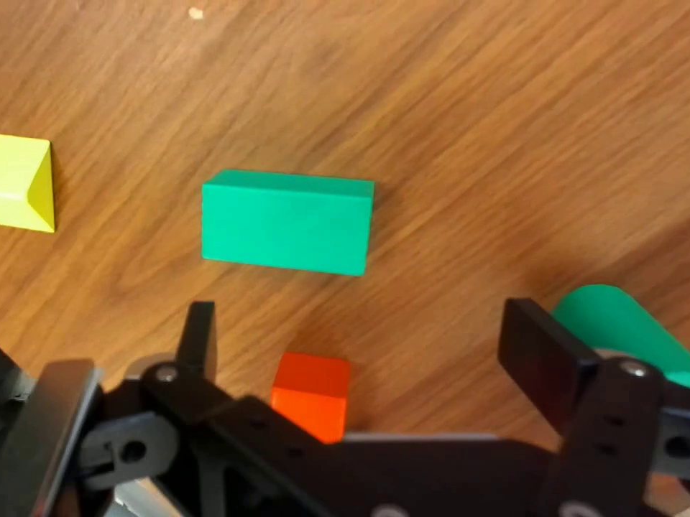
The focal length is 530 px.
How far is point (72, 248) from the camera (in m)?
0.253
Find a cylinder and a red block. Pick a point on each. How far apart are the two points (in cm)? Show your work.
Cylinder: at (624, 326), depth ~ 17.6 cm
Red block: at (312, 394), depth ~ 21.2 cm
Offset in the image plane ~ 10.6 cm
Depth offset = 21.2 - 17.6 = 3.6 cm
Distance = sqrt(offset in the image plane**2 + depth offset**2) = sqrt(10.6**2 + 3.6**2) = 11.2 cm
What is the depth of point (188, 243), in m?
0.240
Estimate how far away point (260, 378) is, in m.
0.256
